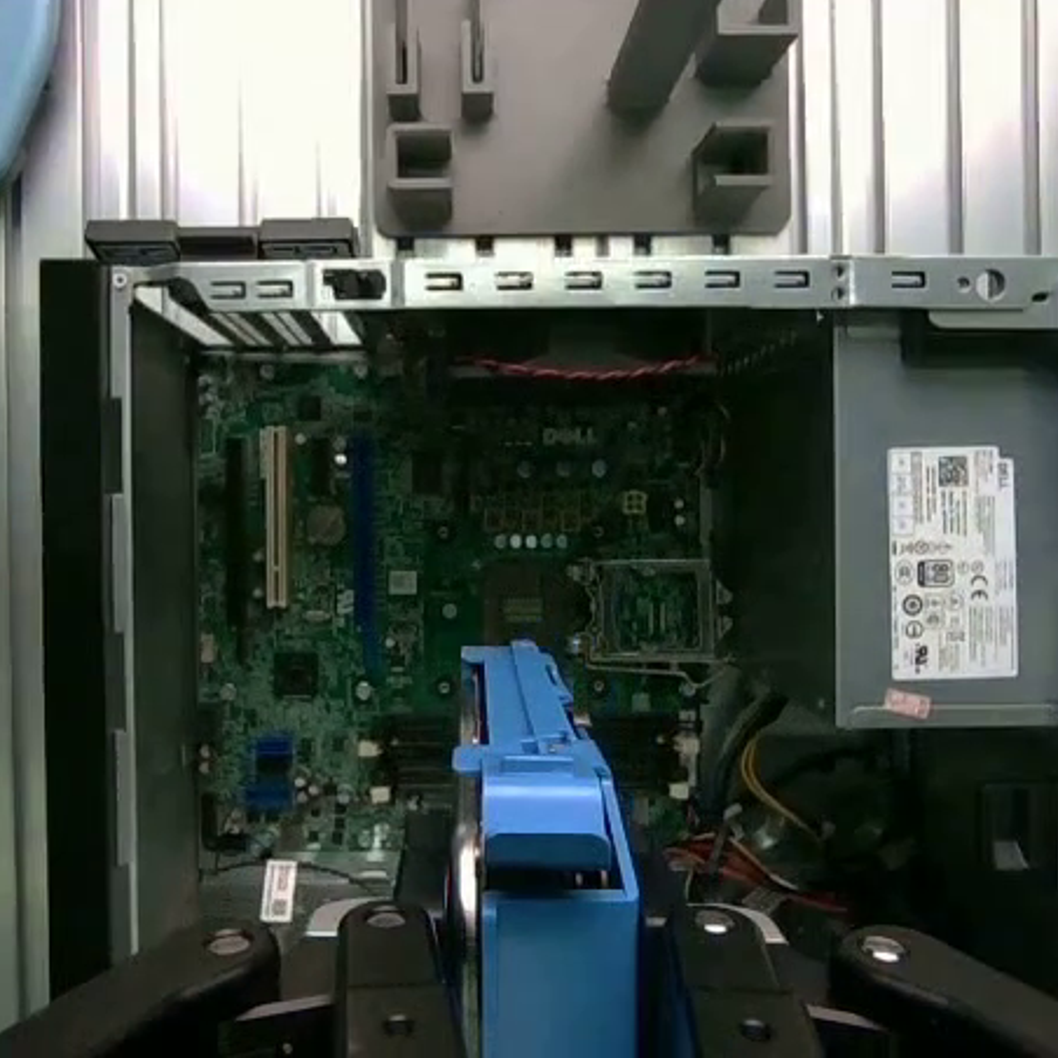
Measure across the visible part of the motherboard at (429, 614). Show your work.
Real size ≈ 24.3 cm
Edges: (202, 614), (715, 614)
Size in the image = 715 - 202 = 513 px
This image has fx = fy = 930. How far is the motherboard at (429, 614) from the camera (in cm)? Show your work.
Distance from the camera = focal length · real size / size in the image = 930 · 24.3 / 513 = 44.1 cm
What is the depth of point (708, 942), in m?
0.11
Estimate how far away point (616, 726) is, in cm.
44.4
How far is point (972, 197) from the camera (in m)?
0.47
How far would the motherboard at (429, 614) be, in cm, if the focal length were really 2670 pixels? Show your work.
Distance from the camera = focal length · real size / size in the image = 2670 · 24.3 / 513 = 126.5 cm
